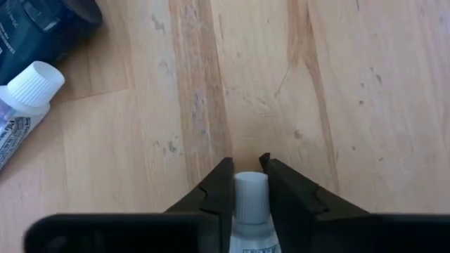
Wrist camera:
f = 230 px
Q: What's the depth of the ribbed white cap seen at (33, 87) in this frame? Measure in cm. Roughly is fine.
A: 10
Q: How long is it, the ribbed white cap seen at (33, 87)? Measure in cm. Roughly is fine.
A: 2
